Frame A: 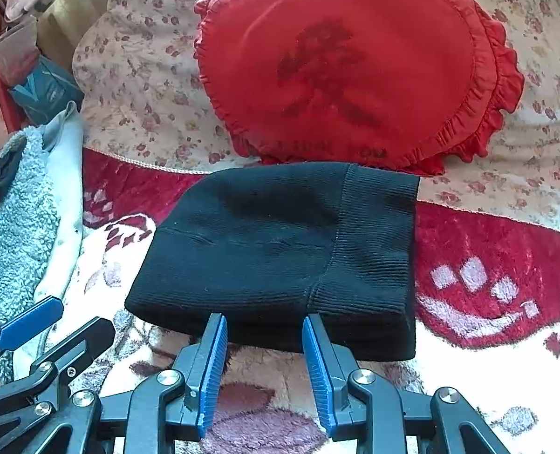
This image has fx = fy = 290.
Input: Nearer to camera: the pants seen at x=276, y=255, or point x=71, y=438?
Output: Point x=71, y=438.
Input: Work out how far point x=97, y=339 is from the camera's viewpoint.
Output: Approx. 119 millimeters.
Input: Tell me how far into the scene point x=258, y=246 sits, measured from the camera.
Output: Approx. 201 millimeters.
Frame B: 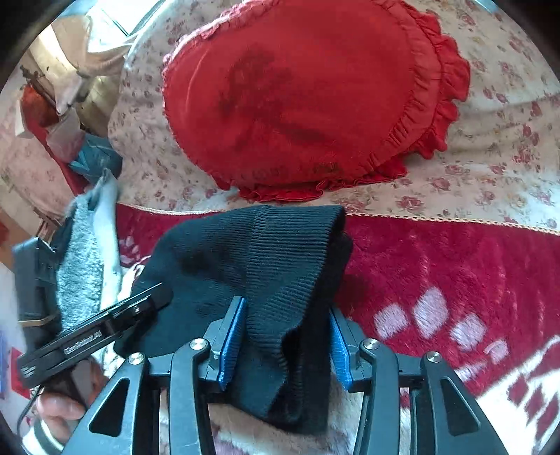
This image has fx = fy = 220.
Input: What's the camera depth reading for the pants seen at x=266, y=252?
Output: Approx. 118 millimeters.
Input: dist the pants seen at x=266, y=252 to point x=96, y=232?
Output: Approx. 496 millimeters.
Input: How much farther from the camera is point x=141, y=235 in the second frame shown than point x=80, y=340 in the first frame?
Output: 289 millimeters.
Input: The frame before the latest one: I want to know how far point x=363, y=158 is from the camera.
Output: Approx. 331 millimeters.
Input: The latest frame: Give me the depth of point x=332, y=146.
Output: Approx. 212 millimeters.
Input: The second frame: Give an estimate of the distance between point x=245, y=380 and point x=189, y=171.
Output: Approx. 469 millimeters.
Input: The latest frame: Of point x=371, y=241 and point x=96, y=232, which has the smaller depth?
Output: Point x=371, y=241.
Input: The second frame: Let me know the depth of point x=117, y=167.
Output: Approx. 694 millimeters.
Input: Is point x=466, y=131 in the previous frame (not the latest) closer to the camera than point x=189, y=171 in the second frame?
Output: Yes.
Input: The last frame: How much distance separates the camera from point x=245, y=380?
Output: Approx. 94 millimeters.
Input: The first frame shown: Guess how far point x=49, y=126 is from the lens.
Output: Approx. 483 millimeters.
